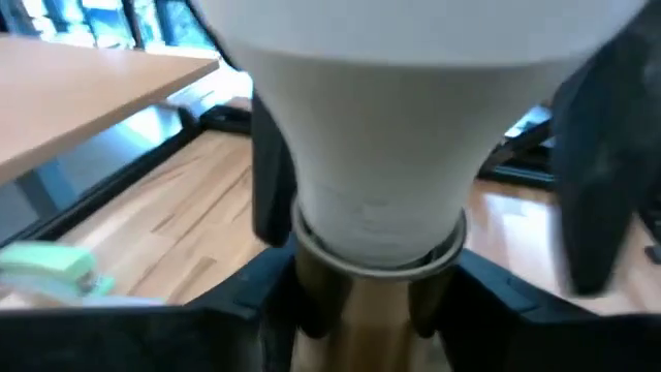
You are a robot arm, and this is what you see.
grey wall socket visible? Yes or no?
no
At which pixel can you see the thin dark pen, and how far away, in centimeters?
No thin dark pen in view, so I can't say.
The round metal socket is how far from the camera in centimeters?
7.3 cm
